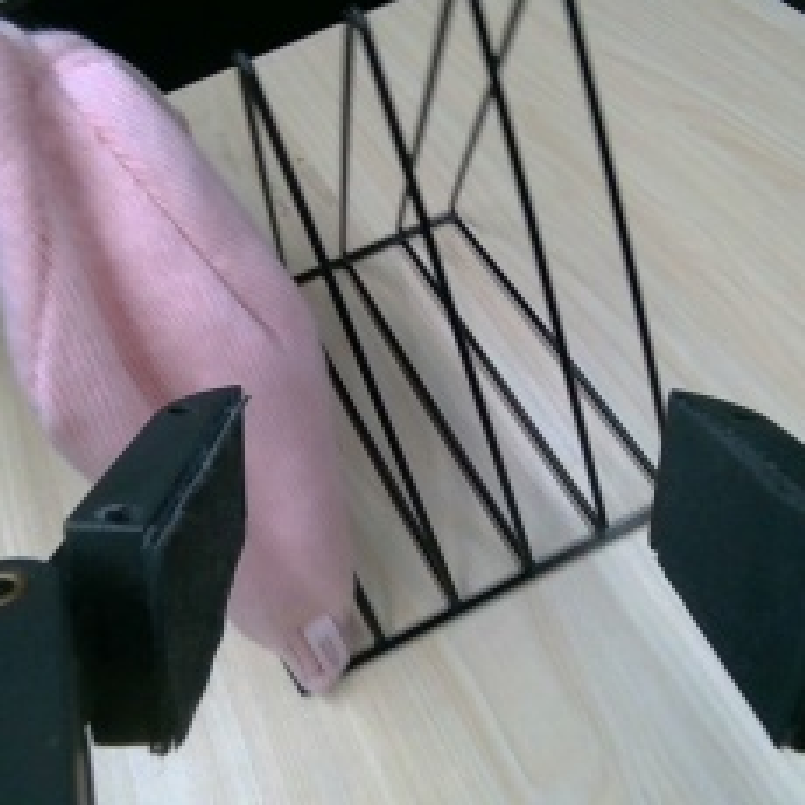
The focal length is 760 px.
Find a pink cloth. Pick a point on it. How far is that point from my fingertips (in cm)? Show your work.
Where the fingertips would meet: at (437, 429), depth ≈ 11.2 cm
Pink cloth: at (152, 306), depth ≈ 17.7 cm
Forward = object depth - fingertip depth = 17.7 - 11.2 = 6.5 cm
Right of the fingertips ≈ -6.1 cm
Down from the fingertips ≈ -2.5 cm
Total distance = sqrt(forward^2 + right^2 + down^2) = sqrt(6.5^2 + (-6.1)^2 + (-2.5)^2) = 9.3 cm
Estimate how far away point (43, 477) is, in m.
0.34
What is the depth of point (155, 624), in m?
0.07
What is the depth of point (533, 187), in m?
0.41
